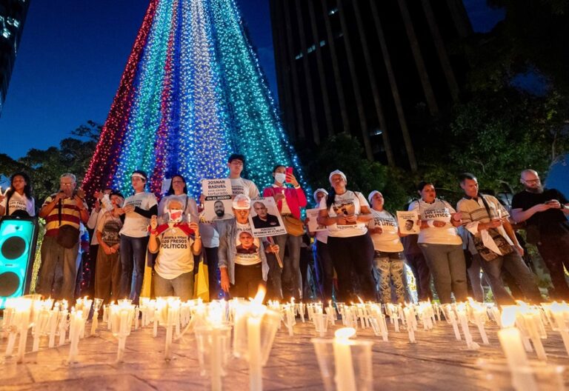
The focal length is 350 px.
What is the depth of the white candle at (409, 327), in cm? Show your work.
Opposite edges: (407, 306), (414, 343)
True size ≈ 32.0 cm
Apparent size = √((414 − 407)² + (343 − 306)²) = 38 px
Distance = focal length × true size ÷ apparent size = 350 × 32.0 ÷ 38 = 294.7 cm
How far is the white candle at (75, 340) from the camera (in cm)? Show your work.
Opposite edges: (78, 310), (73, 363)
True size ≈ 32.9 cm
Apparent size = √((78 − 73)² + (363 − 310)²) = 53 px
Distance = focal length × true size ÷ apparent size = 350 × 32.9 ÷ 53 = 217.3 cm
